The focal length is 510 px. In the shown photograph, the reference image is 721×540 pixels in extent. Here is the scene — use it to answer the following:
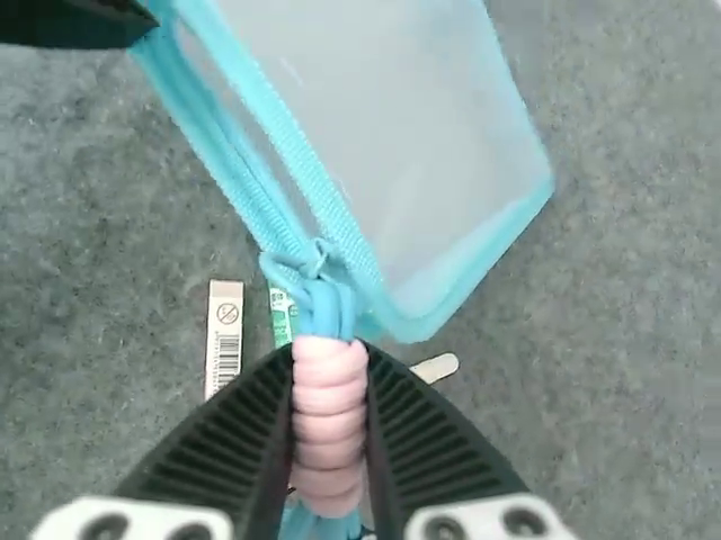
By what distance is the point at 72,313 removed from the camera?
0.784 feet

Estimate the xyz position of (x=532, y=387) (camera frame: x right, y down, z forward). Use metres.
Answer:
(0.094, 0.068, 0.297)

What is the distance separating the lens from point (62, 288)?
0.784 ft

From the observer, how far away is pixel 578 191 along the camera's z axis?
1.052ft

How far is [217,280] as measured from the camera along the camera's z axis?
0.257 meters

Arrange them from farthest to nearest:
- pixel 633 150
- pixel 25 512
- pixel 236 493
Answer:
1. pixel 633 150
2. pixel 25 512
3. pixel 236 493

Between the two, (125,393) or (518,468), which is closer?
(125,393)

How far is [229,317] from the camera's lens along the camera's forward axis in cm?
24.4

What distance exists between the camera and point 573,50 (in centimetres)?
32.9

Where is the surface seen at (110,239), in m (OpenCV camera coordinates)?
(-0.126, -0.015, 0.246)

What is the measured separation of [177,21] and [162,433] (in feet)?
0.624

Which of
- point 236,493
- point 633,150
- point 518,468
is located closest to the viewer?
point 236,493

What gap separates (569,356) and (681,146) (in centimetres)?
16.8

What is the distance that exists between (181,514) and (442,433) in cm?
4.8

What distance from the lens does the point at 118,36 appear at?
117 millimetres

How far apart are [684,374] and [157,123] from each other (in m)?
0.346

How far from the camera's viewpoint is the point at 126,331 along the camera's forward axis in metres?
0.244

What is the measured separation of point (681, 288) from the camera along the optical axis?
33.4cm

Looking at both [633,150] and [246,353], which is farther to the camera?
[633,150]

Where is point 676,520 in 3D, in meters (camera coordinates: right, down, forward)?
(0.188, 0.154, 0.312)

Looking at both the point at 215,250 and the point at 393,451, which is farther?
the point at 215,250

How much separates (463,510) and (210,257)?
207 mm

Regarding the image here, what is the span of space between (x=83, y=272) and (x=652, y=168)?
1.128 feet
